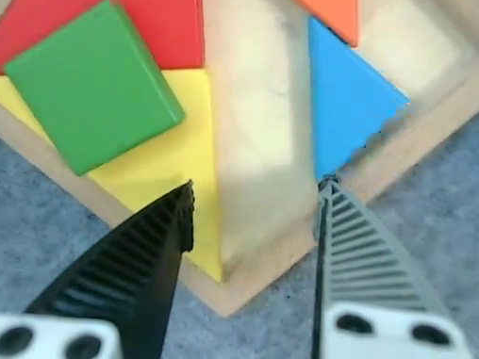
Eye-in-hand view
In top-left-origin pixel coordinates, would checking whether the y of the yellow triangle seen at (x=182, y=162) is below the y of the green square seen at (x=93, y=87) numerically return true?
no
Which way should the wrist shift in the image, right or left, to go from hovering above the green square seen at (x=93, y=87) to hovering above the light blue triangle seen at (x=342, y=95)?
right
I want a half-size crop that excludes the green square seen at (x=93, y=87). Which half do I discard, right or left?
left
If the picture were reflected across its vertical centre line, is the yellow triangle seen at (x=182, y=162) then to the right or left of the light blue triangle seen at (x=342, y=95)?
right
